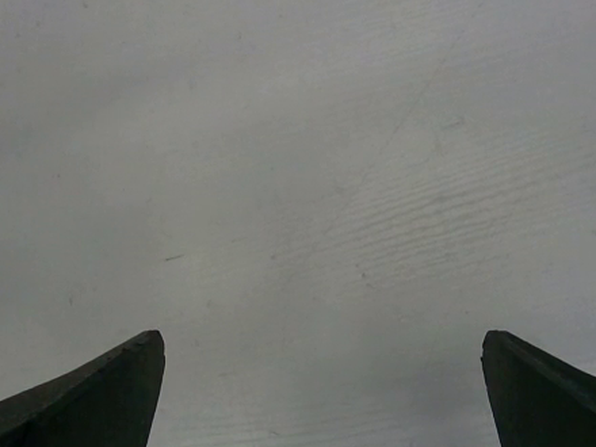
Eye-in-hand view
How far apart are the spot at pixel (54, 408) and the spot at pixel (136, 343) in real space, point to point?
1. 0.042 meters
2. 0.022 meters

1. 0.042 meters

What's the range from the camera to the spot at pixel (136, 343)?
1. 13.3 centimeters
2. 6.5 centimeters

1. 13.3 centimeters

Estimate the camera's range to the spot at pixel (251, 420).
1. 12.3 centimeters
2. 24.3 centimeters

2. 24.3 centimeters

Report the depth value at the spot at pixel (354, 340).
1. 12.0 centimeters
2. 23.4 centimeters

2. 23.4 centimeters

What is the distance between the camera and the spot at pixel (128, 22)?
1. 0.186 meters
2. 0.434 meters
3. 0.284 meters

3. 0.284 meters

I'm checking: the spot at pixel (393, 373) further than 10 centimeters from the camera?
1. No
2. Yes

2. Yes

